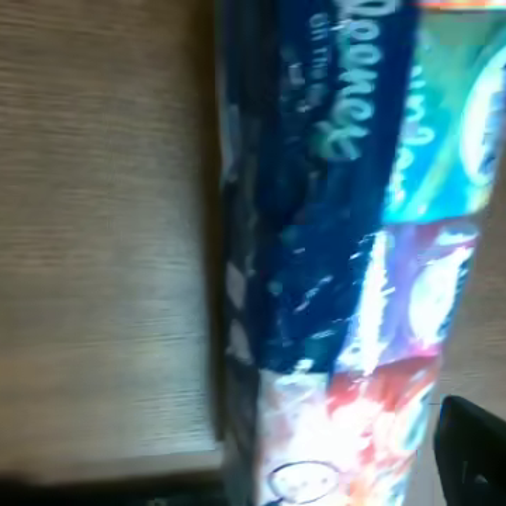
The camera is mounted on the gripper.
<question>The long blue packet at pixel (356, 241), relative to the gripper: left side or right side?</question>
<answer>right</answer>
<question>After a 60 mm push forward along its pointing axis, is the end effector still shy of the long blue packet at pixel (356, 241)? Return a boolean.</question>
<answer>False</answer>
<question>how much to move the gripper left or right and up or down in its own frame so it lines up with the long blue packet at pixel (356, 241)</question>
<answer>Right 40 mm, up 22 mm</answer>
